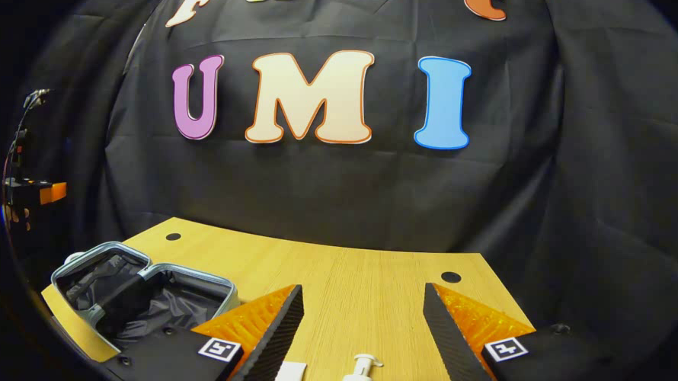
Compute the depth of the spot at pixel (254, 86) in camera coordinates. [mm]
627
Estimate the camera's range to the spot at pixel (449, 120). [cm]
59.6
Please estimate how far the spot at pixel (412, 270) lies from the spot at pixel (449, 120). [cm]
47.6
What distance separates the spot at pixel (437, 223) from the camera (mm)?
677
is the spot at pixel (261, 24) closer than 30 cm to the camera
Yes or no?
no
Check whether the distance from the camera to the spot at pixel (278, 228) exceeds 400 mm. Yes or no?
yes
